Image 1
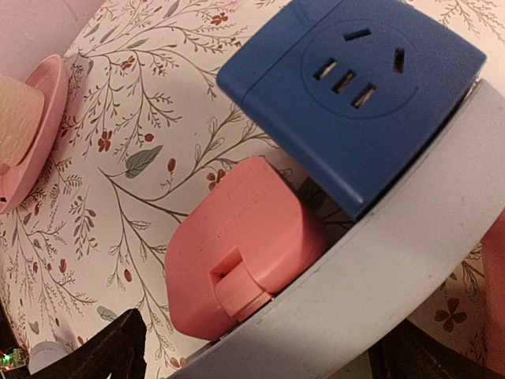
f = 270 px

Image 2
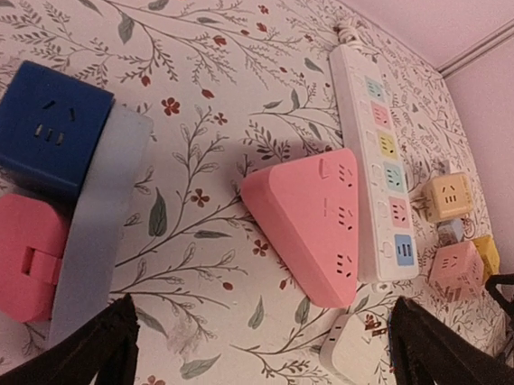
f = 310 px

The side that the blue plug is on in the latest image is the left.
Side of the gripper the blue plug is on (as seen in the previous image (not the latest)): right
